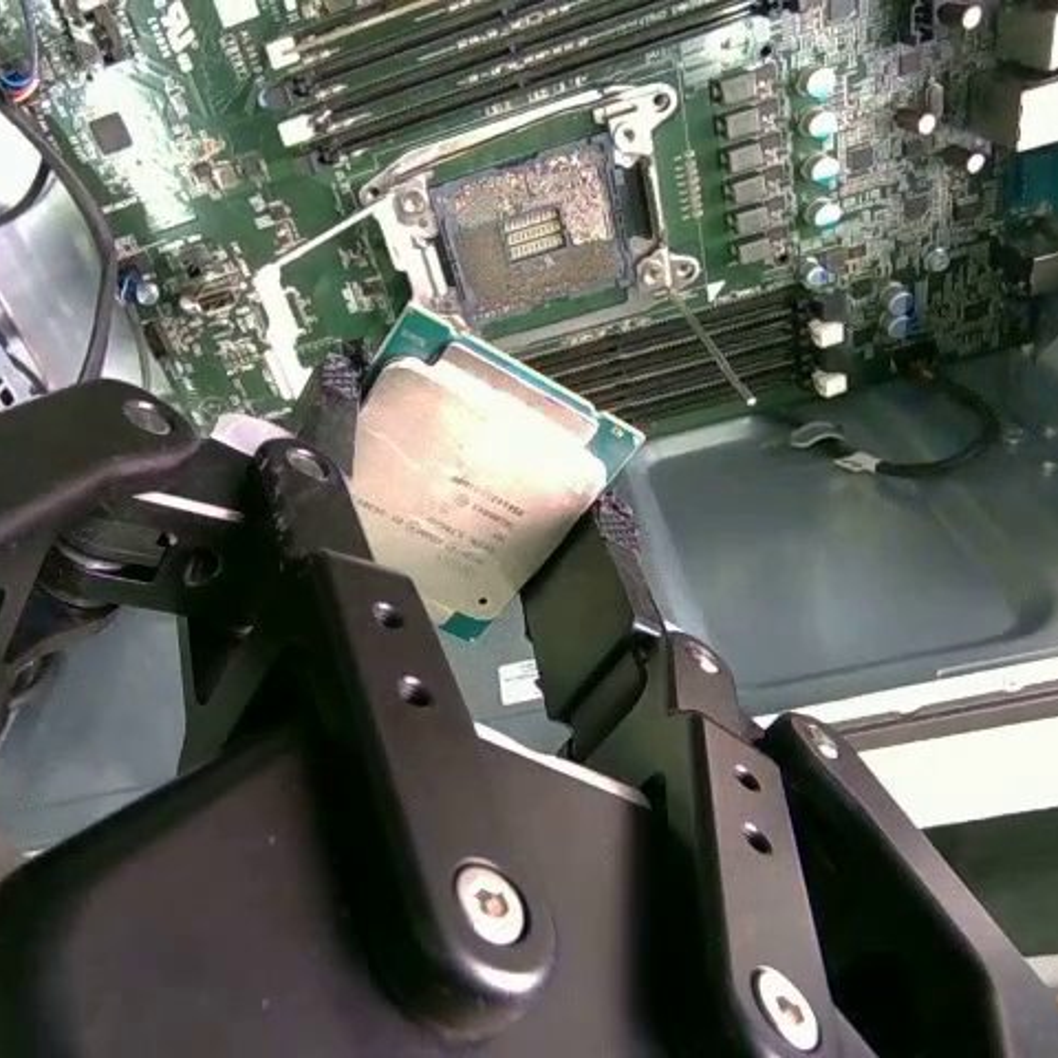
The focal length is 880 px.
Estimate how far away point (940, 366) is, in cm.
31.3
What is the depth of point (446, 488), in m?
0.146
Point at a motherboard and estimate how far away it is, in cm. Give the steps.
Position in the image: (538, 170)
Opposite edges: (106, 214), (1012, 214)
Size in the image = 1012 - 106 = 906 px
True size ≈ 30.2 cm
Distance = focal length × true size / size in the image = 880 × 30.2 / 906 = 29.3 cm
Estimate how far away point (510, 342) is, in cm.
31.5
